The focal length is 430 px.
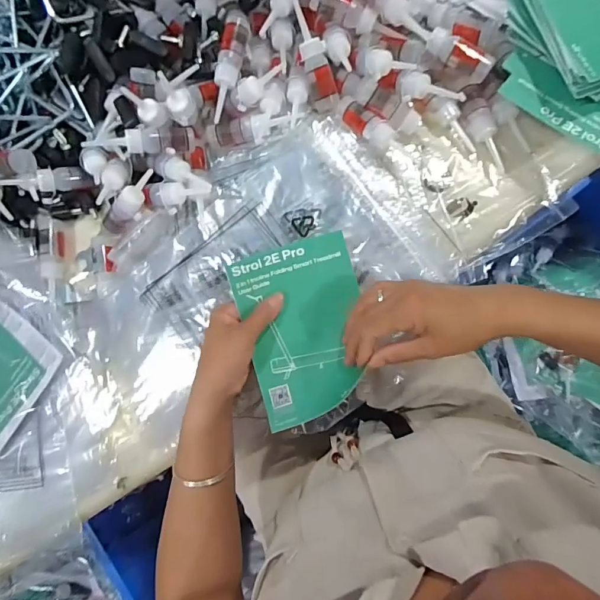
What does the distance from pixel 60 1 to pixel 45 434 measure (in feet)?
1.593

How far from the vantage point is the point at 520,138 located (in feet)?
1.496

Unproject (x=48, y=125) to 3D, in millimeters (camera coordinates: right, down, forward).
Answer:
(-277, -193, 476)

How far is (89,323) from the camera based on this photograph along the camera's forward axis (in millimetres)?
489

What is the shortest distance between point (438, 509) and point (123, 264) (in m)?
0.385

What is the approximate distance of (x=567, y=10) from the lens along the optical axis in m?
0.394

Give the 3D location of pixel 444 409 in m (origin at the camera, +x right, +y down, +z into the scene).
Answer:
(0.178, 0.135, 0.534)

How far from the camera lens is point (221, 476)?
43.0 cm

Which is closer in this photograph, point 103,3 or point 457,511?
point 457,511

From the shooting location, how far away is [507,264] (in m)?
0.934

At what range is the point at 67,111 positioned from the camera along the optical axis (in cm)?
47.8

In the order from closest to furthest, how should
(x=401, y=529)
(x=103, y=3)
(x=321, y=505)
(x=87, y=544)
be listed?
(x=401, y=529)
(x=321, y=505)
(x=103, y=3)
(x=87, y=544)

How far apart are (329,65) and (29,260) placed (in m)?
0.394

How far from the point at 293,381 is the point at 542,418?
635 mm

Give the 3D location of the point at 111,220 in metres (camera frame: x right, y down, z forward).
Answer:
(-0.211, -0.089, 0.482)

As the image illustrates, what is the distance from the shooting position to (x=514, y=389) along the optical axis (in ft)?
2.809

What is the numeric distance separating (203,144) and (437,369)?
1.310ft

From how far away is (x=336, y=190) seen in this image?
475 mm

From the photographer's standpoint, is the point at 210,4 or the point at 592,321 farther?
the point at 210,4

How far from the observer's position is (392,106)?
458 millimetres

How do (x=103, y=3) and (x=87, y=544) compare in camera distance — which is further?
(x=87, y=544)

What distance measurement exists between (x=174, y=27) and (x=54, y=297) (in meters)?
0.341

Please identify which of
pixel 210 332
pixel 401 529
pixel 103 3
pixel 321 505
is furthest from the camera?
pixel 103 3
